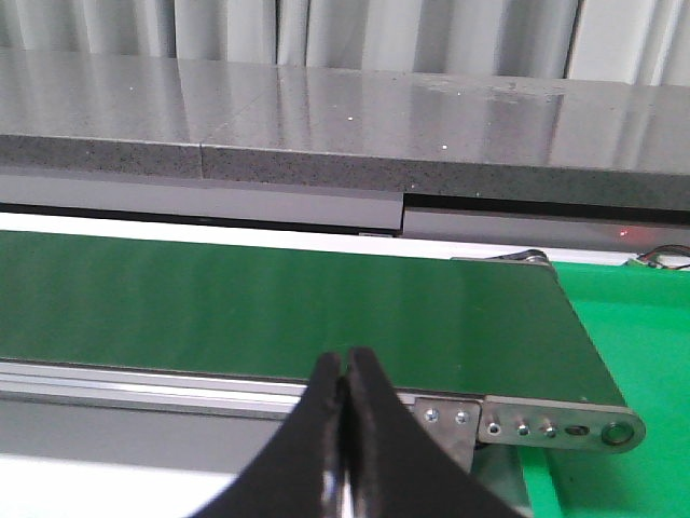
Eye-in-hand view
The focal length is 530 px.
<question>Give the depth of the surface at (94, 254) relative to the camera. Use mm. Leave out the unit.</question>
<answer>394</answer>
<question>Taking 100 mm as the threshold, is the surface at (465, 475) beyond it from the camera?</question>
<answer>no</answer>
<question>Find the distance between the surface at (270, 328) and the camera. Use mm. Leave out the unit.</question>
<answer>320</answer>
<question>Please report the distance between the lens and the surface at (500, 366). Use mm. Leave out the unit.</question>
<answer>296</answer>
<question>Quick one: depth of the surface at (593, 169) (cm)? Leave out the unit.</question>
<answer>54.0</answer>
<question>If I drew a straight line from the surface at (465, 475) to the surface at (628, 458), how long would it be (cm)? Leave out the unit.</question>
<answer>31.8</answer>
